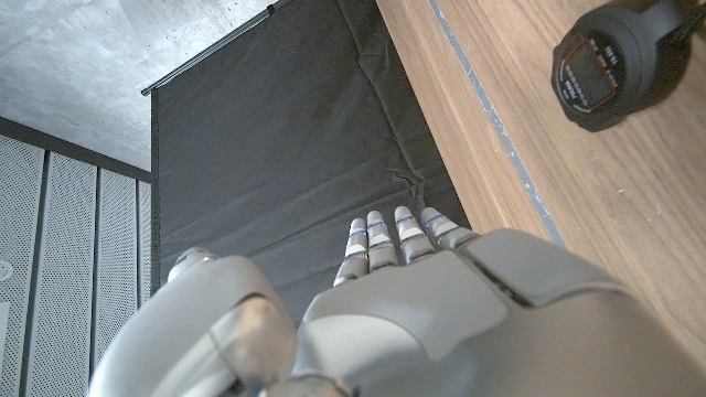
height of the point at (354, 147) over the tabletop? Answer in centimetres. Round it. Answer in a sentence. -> Its height is 18 cm.
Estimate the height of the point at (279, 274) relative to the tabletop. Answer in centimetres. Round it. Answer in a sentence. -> Its height is 45 cm.
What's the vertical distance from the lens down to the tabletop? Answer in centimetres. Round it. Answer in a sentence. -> It's 16 cm up.
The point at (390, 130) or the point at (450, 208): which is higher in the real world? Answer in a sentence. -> The point at (390, 130) is higher.
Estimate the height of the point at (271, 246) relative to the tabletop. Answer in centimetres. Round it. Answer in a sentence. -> It's 46 cm up.
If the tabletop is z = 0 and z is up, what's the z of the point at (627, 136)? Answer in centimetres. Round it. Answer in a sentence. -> Its height is 0 cm.
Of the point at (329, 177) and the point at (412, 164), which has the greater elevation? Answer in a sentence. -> The point at (329, 177) is higher.
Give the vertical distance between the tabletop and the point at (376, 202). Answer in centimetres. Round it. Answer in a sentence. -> Its height is 17 cm.
